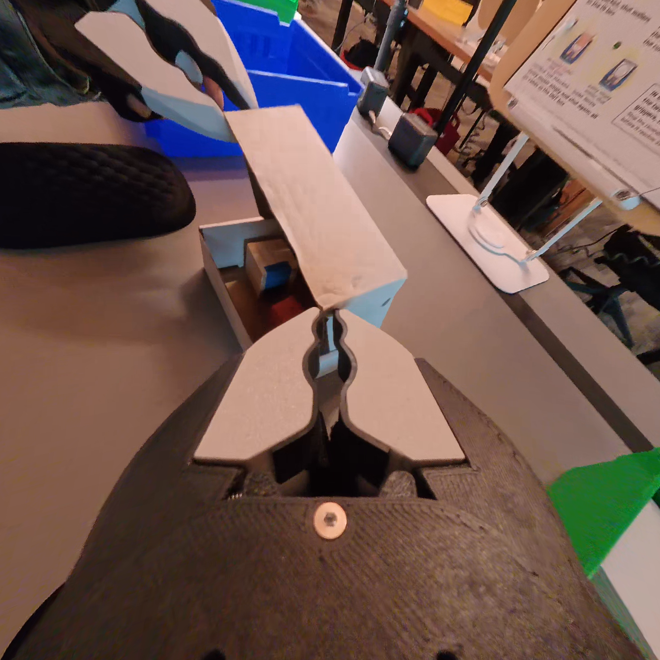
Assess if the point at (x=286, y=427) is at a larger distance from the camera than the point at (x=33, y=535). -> no
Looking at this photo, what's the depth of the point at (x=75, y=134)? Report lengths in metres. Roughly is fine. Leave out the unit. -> 0.32
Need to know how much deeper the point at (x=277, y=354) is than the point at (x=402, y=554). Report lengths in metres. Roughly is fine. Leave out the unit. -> 0.05
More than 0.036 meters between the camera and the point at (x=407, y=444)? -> yes
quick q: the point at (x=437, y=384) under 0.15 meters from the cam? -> yes
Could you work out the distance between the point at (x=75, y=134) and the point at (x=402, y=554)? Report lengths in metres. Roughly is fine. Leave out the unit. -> 0.49
